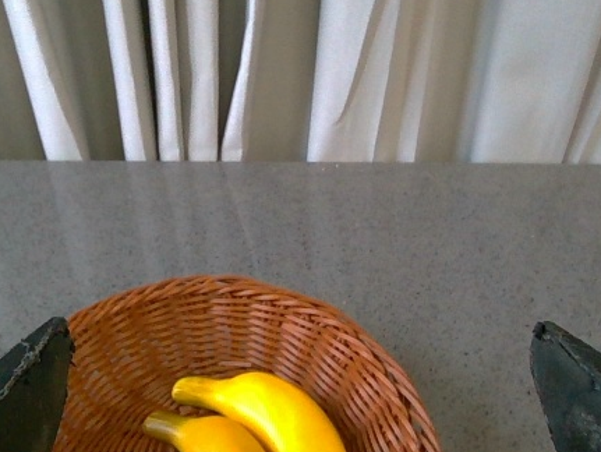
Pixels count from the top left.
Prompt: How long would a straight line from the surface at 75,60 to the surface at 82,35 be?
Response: 30 mm.

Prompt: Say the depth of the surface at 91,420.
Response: 327 mm.

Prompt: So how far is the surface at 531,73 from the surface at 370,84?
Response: 161 mm.

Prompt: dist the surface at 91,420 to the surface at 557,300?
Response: 362 mm.

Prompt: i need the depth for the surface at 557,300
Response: 462 mm.

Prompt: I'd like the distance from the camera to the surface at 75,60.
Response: 594 mm.

